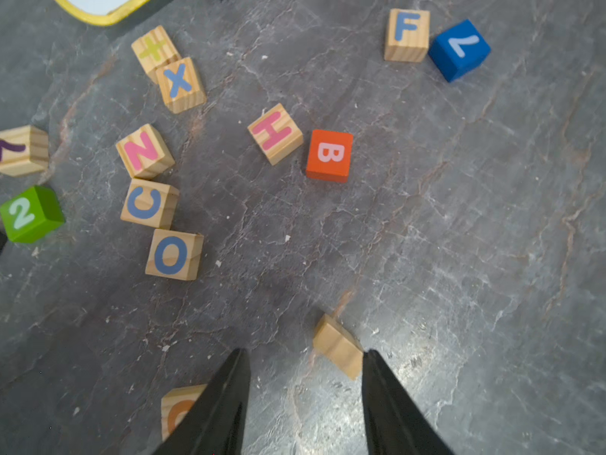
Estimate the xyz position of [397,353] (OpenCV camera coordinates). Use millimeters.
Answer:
(62, 77, 169)

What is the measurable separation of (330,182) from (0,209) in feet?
0.796

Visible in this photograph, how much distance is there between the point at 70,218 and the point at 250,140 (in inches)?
5.95

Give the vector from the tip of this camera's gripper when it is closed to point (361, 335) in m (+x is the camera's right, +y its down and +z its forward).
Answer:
(0.039, 0.019, 0.076)

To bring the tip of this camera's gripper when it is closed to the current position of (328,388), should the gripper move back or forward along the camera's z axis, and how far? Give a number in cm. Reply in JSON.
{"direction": "forward", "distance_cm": 7.2}

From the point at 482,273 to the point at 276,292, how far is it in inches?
5.54

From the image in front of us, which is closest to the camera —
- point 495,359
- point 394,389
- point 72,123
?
point 394,389

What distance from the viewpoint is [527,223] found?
0.176 metres

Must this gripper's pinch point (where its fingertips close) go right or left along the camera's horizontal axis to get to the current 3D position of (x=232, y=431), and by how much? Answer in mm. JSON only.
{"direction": "left", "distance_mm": 23}

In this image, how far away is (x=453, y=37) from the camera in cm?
18.3

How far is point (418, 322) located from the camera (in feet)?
0.562

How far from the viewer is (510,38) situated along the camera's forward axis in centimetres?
19.6

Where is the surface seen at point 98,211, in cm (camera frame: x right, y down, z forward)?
(-15.9, -1.2, 19.6)

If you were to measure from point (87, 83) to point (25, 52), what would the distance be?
7.1 cm

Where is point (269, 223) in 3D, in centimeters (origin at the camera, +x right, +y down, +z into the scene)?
(-2.5, -0.3, 18.7)

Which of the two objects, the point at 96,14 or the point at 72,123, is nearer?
the point at 96,14

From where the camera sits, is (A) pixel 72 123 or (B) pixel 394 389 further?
(A) pixel 72 123

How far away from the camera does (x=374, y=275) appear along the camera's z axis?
177 mm

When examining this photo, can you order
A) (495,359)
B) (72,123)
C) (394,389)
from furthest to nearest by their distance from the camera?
(72,123), (495,359), (394,389)

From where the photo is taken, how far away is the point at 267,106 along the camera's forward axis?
7.90 inches

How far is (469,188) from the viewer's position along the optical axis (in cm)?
18.2

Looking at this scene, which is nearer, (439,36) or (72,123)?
(439,36)

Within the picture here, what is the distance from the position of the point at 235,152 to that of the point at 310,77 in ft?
0.271

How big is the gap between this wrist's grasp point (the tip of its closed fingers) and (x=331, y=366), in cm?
8.5

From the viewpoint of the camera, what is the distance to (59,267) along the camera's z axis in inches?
7.55

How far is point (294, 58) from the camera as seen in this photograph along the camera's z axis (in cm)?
20.5

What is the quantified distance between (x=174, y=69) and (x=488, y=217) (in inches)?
9.99
